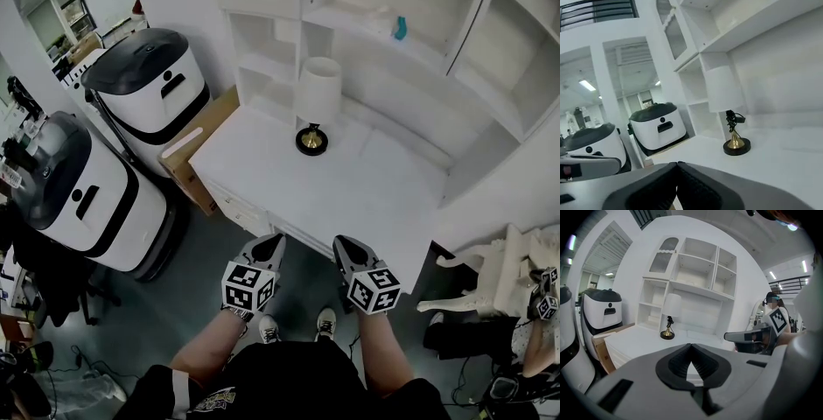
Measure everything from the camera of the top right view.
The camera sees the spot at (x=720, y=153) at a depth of 54.7 centimetres.
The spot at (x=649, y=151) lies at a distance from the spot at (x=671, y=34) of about 103.4 centimetres.
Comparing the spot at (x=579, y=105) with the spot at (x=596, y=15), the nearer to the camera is the spot at (x=596, y=15).
